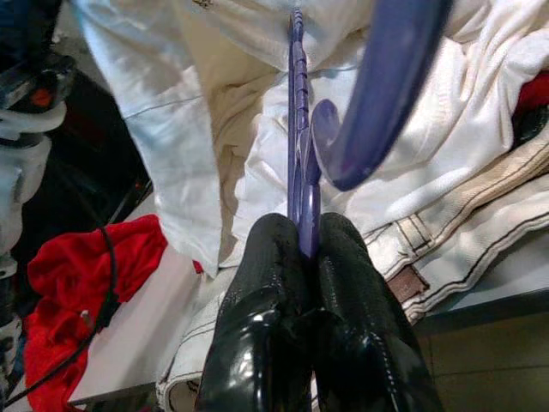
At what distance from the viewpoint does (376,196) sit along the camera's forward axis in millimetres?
204

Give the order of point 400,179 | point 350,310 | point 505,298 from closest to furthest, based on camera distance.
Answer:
point 350,310 < point 505,298 < point 400,179

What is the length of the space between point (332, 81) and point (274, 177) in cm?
7.7

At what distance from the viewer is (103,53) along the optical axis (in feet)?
0.75

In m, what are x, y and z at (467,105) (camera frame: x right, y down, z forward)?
(0.088, -0.046, 0.160)

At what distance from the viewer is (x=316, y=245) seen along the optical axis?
0.08 meters

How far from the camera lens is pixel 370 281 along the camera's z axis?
0.219ft

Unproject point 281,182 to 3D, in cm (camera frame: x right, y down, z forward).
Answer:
(0.5, -1.6, 24.1)

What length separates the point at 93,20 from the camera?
0.706 ft

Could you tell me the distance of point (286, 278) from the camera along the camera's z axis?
0.214 ft

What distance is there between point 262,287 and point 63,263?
65.6 cm

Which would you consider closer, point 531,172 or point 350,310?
point 350,310

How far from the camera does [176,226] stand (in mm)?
314

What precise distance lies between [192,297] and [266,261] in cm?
39.2

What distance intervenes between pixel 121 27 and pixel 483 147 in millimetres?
217

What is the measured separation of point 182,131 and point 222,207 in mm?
68

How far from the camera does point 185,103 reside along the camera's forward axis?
249 mm

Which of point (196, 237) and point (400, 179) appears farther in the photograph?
point (196, 237)

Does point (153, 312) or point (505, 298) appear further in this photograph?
point (153, 312)

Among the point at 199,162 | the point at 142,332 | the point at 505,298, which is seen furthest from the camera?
the point at 142,332

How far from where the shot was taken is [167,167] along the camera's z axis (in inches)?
10.95

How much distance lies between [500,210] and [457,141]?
3.9 centimetres

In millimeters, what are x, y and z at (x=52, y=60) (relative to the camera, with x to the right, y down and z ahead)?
(-149, -97, 234)
